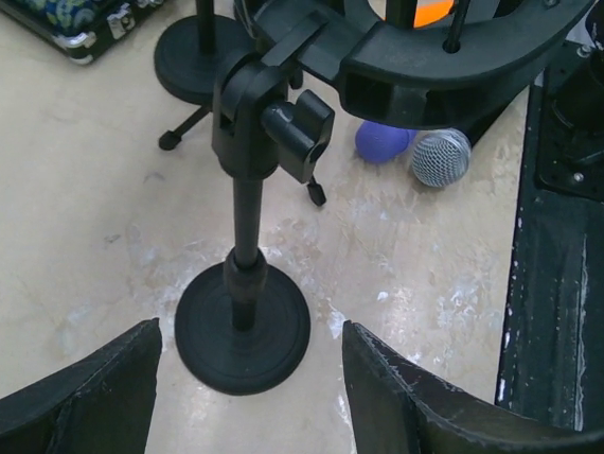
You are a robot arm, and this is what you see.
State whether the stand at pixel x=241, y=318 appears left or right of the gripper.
For the stand at pixel x=241, y=318, it's left.
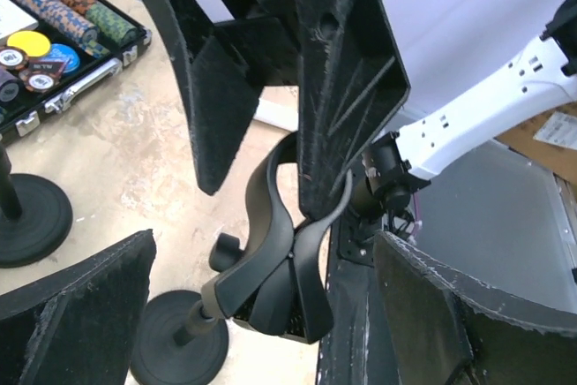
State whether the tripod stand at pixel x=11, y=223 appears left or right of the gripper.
For the tripod stand at pixel x=11, y=223, it's left.
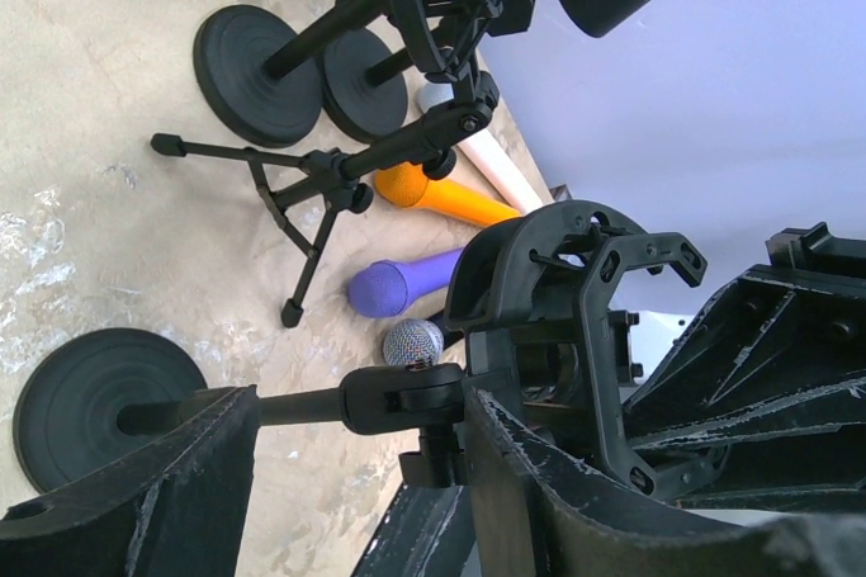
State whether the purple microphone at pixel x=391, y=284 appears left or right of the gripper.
For the purple microphone at pixel x=391, y=284, it's right.
